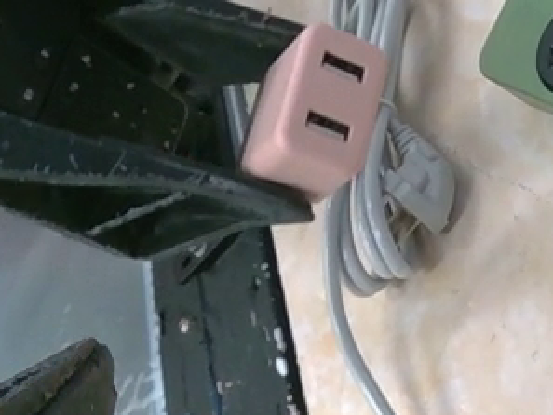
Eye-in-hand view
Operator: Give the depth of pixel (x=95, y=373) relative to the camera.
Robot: Somewhere near 14.2 centimetres.
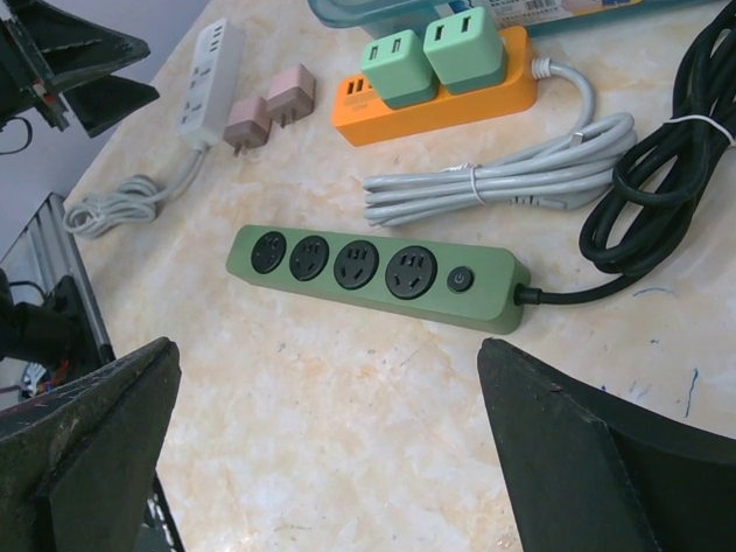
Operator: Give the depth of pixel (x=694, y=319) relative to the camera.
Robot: Somewhere near 26.1 centimetres.
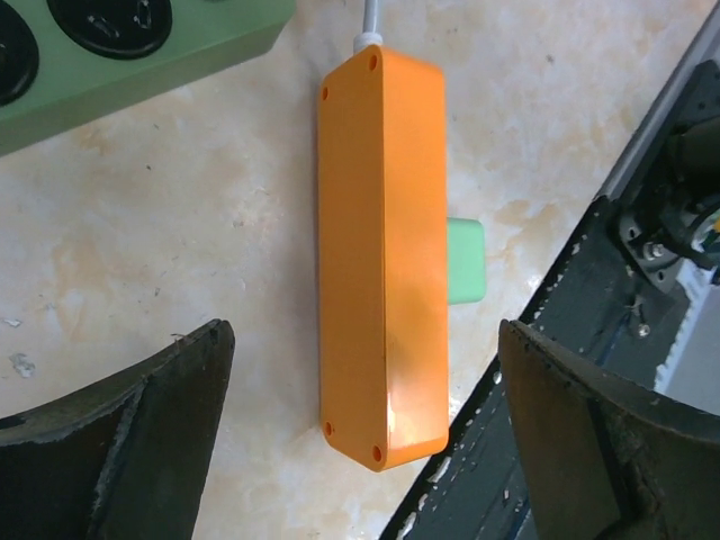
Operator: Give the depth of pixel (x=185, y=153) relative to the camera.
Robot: Somewhere near 19.4 centimetres.
